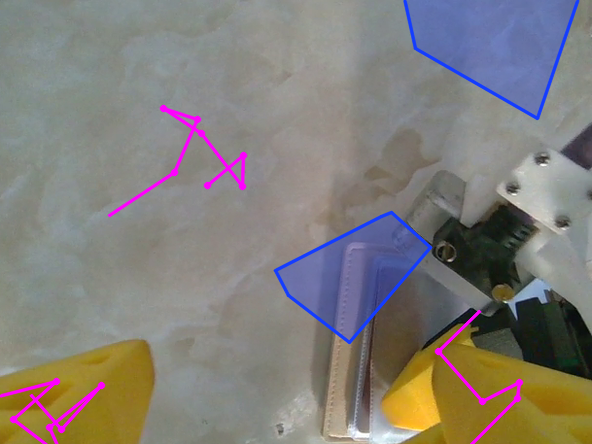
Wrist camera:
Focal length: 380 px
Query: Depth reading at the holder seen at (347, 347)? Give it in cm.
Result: 20.3 centimeters
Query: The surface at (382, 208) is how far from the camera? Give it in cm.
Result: 20.8 centimeters
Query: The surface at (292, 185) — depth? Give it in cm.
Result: 19.8 centimeters
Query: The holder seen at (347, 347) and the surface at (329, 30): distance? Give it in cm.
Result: 16.9 centimeters
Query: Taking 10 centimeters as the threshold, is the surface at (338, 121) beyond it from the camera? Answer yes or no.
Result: yes
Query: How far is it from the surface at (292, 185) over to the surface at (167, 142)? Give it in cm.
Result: 6.5 centimeters
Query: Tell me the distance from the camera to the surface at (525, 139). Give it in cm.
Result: 22.6 centimeters
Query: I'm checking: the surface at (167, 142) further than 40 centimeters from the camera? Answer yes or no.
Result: no
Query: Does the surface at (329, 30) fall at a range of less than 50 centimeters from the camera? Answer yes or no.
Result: yes
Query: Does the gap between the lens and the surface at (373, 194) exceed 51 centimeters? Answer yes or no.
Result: no
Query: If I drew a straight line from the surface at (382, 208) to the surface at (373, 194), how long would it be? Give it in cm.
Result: 0.9 centimeters
